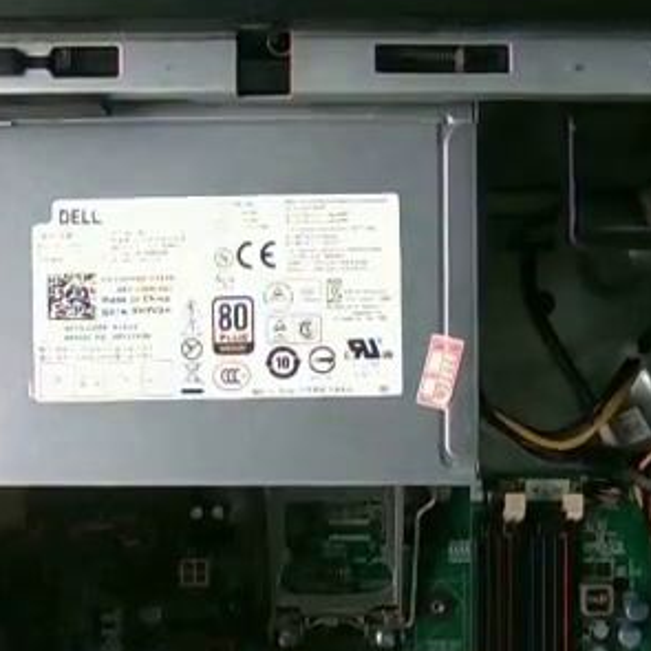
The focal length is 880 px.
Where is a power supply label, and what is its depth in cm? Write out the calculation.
Position in the image: (270, 294)
Edge pixels: (34, 300), (401, 294)
Span in the image = √((401 − 34)² + (300 − 294)²) = 367 px
Real span ≈ 7.7 cm
Depth = focal length × real span ÷ span in the image = 880 × 7.7 ÷ 367 = 18.5 cm
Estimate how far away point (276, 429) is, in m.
0.184
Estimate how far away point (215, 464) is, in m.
0.184
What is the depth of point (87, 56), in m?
0.174
